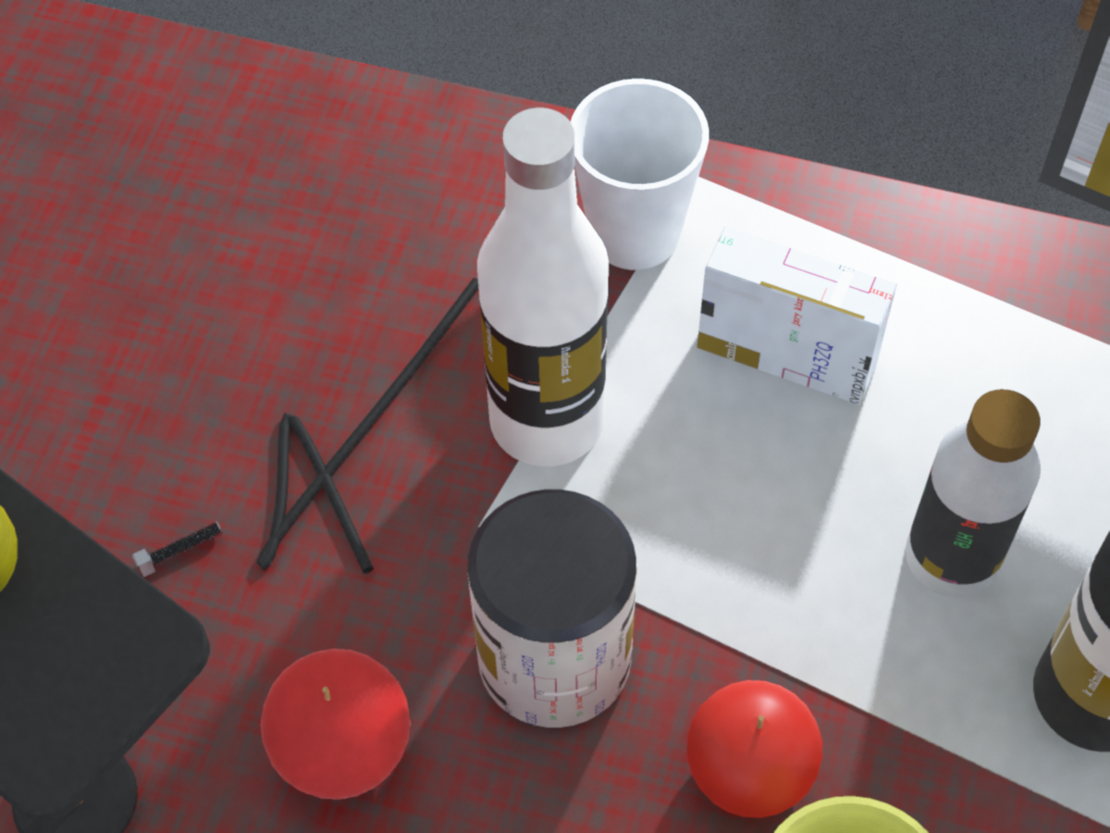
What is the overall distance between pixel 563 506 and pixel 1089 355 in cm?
33.1

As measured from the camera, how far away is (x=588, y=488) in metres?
0.963

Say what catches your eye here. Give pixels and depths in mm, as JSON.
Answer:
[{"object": "bolt", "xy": [172, 549], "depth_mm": 940}, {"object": "bottle", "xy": [976, 495], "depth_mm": 846}]

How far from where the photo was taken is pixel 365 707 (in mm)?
843

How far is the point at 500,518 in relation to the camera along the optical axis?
0.833m

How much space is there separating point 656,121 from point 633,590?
0.965 ft

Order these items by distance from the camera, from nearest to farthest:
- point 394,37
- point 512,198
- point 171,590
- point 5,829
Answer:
point 512,198
point 5,829
point 171,590
point 394,37

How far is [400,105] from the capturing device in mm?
1091

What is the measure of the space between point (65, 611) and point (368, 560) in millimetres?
318

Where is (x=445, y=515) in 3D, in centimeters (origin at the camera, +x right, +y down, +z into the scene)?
(-5.5, 5.0, 95.7)

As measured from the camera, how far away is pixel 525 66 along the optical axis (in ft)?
7.628

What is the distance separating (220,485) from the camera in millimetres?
968

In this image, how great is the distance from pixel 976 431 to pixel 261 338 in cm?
39.3

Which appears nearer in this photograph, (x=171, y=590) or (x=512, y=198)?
(x=512, y=198)

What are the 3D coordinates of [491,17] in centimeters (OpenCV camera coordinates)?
(-7.9, -49.9, 236.5)

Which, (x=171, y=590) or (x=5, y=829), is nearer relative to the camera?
(x=5, y=829)

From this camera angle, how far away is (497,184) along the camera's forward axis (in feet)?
3.484

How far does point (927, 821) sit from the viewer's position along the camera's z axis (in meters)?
0.875
